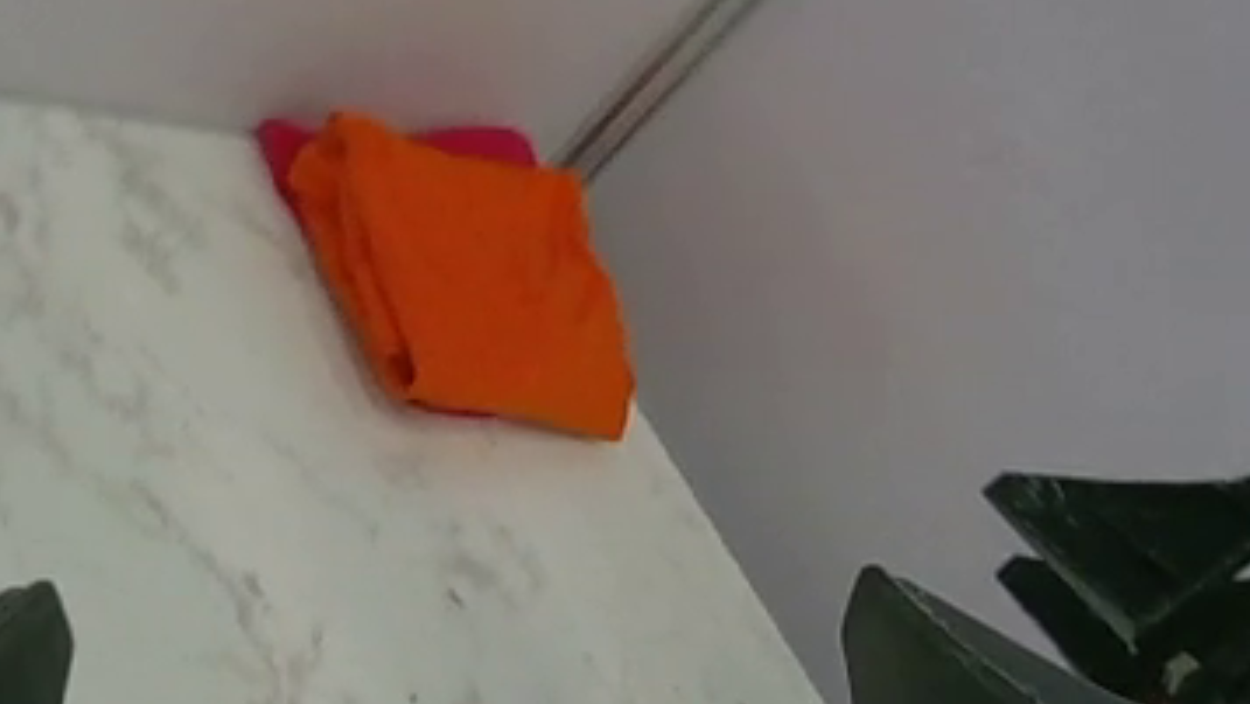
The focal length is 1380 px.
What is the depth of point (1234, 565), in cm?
46.6
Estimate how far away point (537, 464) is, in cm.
86.0
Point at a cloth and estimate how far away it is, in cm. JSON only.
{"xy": [460, 267], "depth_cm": 82.6}
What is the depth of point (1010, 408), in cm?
86.8
